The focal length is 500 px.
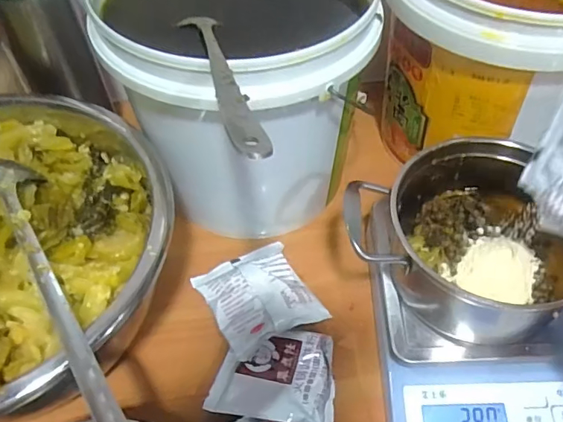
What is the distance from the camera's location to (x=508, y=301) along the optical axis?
0.34 meters

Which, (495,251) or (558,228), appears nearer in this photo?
(558,228)

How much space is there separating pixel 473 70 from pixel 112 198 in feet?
0.97

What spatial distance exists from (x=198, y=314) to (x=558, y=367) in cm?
29.0

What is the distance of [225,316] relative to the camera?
0.41 metres

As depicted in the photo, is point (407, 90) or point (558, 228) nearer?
point (558, 228)

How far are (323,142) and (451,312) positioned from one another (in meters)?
0.16

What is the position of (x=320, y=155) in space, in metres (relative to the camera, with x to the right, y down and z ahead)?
(0.033, -0.045, 0.409)

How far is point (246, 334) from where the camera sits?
394mm

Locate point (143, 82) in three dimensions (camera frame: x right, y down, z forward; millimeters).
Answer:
(-87, -81, 332)

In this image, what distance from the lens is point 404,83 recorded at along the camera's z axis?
0.46 m

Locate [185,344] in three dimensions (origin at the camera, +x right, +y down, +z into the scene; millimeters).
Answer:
(-78, 111, 417)

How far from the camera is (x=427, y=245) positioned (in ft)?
1.22

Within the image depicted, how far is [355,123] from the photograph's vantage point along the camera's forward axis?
56.4cm

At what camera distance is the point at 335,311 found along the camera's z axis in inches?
16.63

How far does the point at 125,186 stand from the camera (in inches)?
15.44

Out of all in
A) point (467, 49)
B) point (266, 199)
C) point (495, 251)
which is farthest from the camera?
point (266, 199)

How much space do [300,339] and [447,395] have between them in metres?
0.12

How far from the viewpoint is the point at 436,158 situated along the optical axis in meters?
0.39

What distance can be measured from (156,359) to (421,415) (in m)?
0.21

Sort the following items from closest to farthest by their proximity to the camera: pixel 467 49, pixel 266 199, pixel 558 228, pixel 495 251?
pixel 558 228 < pixel 495 251 < pixel 467 49 < pixel 266 199

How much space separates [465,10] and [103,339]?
1.075 feet

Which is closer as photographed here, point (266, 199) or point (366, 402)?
point (366, 402)
